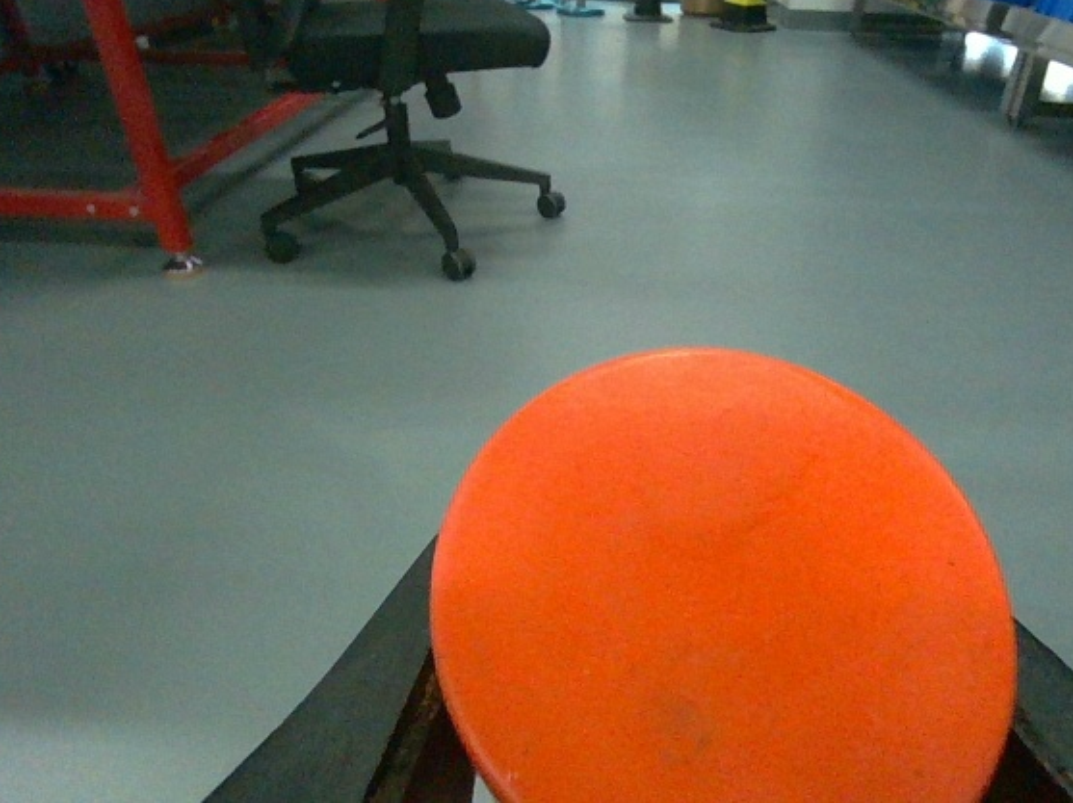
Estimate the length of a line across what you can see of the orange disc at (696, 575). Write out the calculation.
Real size ~ 4.9 cm
Edges: (432, 575), (1002, 575)
Size in pixels = 1002 - 432 = 570 px
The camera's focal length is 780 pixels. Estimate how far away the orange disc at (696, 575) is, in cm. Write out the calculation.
Distance from the camera = focal length * real size / size in pixels = 780 * 4.9 / 570 = 6.7 cm
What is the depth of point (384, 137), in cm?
227.0
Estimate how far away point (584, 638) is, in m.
0.06
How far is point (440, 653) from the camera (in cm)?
6.1
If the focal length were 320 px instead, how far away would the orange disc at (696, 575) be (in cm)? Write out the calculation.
Distance from the camera = focal length * real size / size in pixels = 320 * 4.9 / 570 = 2.8 cm
